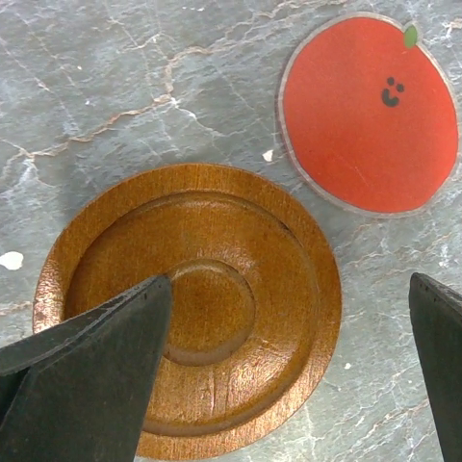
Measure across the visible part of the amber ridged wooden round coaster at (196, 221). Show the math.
Real size ≈ 10.6 cm
Edges: (105, 193), (291, 413)
Size in the image = sqrt((291 - 105)^2 + (413 - 193)^2) = 288 px
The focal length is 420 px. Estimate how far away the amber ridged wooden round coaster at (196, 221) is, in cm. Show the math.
Depth = focal length * real size / size in the image = 420 * 10.6 / 288 = 15.5 cm
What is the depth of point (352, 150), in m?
0.175
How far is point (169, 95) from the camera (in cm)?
15.2
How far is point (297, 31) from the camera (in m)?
0.165
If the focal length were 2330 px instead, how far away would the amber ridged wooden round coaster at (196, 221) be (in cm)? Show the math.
Depth = focal length * real size / size in the image = 2330 * 10.6 / 288 = 85.8 cm
